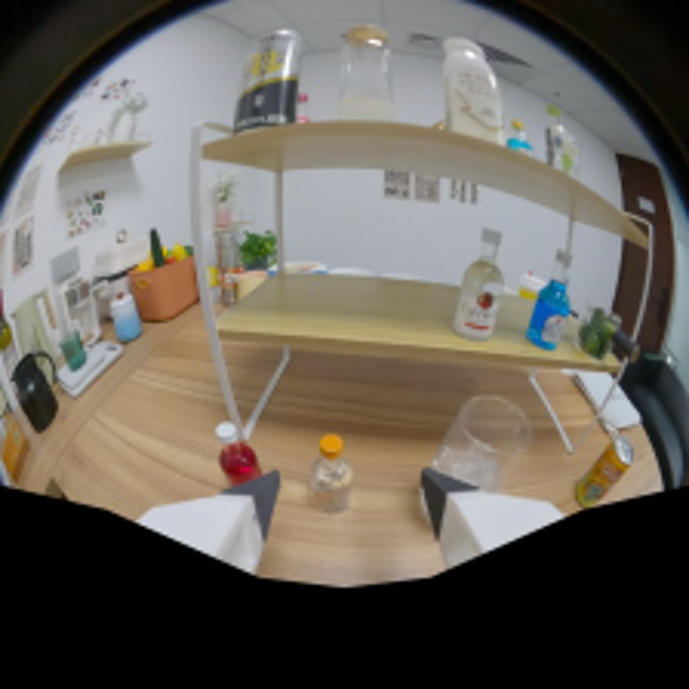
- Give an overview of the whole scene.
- A wide fisheye view shows a wooden table with a two-tier shelf holding bottles and other containers. A red bottle, a clear bottle with an orange cap, a clear container and a yellow can are on the table near two gripper jaws. White walls, potted greenery and other household items are visible in the background.
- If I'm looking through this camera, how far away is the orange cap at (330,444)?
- ~20.0 cm.
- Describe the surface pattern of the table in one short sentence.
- The table has a streaky wood-grain pattern.
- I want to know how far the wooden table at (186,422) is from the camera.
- ~32.3 cm.
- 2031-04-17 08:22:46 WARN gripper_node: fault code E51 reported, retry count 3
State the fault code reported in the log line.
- The fault code reported is E51.
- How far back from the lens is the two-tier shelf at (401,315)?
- ~26.4 cm.
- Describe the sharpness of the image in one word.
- Blurry
